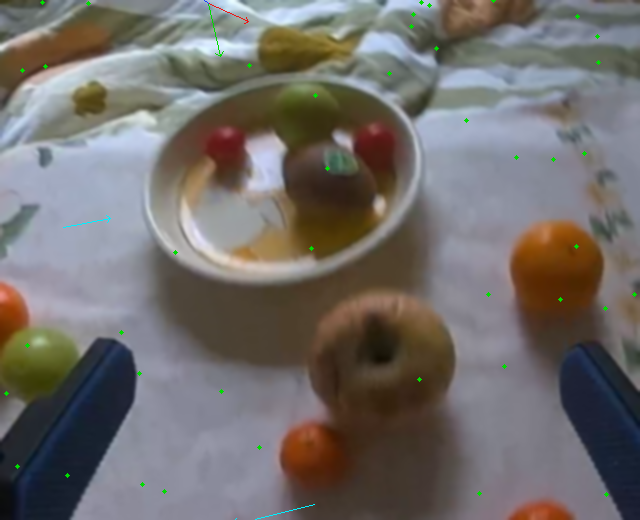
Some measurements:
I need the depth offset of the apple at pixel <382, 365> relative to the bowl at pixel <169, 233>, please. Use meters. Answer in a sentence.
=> Depth difference is -0.10 m.
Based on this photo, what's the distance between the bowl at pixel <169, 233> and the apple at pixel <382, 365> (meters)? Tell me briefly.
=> Around 0.18 m.
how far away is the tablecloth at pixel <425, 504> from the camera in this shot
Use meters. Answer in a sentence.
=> The depth is 0.24 m.
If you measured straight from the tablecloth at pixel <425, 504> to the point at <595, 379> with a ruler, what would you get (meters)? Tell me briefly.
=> 0.18 m or so.
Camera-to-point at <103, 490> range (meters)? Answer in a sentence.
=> The point at <103, 490> sits about 0.26 m away.
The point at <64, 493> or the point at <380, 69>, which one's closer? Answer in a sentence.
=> Pretty sure it's the point at <64, 493>.
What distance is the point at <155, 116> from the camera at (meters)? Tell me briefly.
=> Somewhere near 0.76 m.
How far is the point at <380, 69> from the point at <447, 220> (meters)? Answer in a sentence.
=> The distance is about 0.38 m.
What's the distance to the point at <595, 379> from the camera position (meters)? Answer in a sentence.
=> It's about 0.09 m away.
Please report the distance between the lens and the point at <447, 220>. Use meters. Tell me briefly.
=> 0.34 m.
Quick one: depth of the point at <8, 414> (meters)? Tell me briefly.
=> Approximately 0.29 m.
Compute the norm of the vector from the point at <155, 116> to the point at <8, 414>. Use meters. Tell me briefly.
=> Roughly 0.58 m in a straight line.
